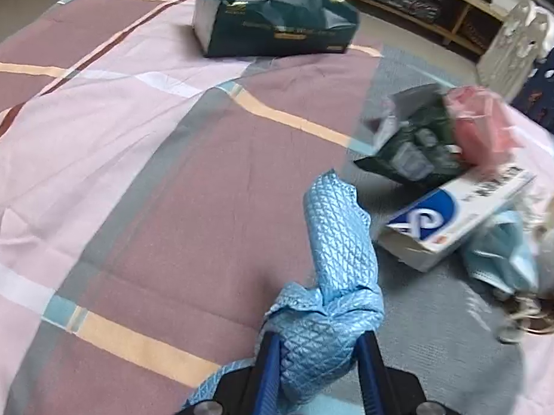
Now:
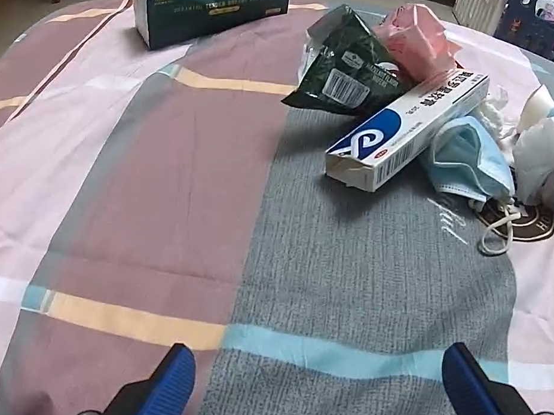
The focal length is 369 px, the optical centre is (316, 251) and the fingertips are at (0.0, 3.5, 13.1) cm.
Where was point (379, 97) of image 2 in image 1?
[438, 176]
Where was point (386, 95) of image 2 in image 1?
[444, 174]
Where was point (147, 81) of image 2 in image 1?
[206, 94]
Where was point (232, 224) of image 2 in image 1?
[284, 276]
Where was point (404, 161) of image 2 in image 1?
[453, 247]
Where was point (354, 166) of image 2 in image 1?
[413, 246]
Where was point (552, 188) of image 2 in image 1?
out of view
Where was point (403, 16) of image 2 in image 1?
[473, 100]
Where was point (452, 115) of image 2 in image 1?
[500, 208]
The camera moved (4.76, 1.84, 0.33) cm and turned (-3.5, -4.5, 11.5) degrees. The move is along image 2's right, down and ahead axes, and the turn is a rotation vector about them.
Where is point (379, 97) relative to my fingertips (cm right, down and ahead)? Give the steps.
In image 1: (438, 176)
Lens distortion: significant, but it mostly cancels in the depth
With the camera's turn undone = (438, 176) rotated by (3.5, 4.5, -11.5) degrees = (452, 123)
Disparity in x = 452 − 379 = 73 px
Pixels from centre = 452 − 316 = 136 px
Depth = (focal length × move right − pixels from centre × move ahead) / disparity = (369 × 4.76 − 136 × 0.33) / 73 = (1756.44 − 44.88) / 73 = 1711.56 / 73 = 23.4 cm
Right of the camera ≈ 4.4 cm
Down from the camera ≈ -10.5 cm
Offset = (right, down, depth) − fingertips = (4.4, -10.5, 23.4) − (0.0, 3.5, 13.1) = (4.4, -14.0, 10.3) cm
Between the fingers? no
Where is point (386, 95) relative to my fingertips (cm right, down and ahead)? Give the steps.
In image 1: (444, 174)
Lens distortion: significant, but it mostly cancels in the depth
With the camera's turn undone = (444, 174) rotated by (3.5, 4.5, -11.5) degrees = (458, 119)
Disparity in x = 458 − 386 = 72 px
Pixels from centre = 458 − 316 = 142 px
Depth = (focal length × move right − pixels from centre × move ahead) / disparity = (369 × 4.76 − 142 × 0.33) / 72 = (1756.44 − 46.86) / 72 = 1709.58 / 72 = 23.7 cm
Right of the camera ≈ 4.9 cm
Down from the camera ≈ -10.9 cm
Offset = (right, down, depth) − fingertips = (4.9, -10.9, 23.7) − (0.0, 3.5, 13.1) = (4.9, -14.4, 10.6) cm
Between the fingers? no
